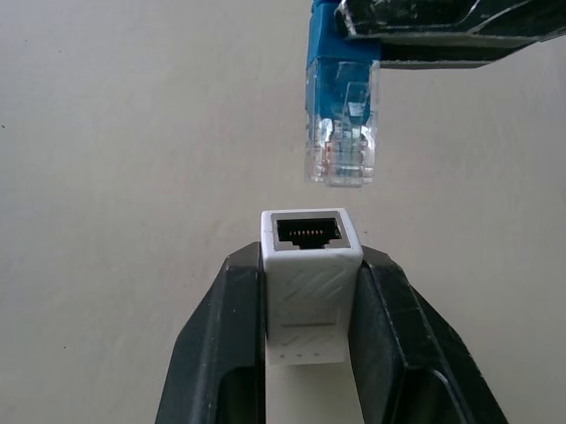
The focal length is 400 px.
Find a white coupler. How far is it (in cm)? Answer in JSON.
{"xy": [311, 284], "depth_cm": 8.3}
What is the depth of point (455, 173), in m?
0.14
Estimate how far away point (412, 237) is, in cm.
12.4
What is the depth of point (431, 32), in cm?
6.2
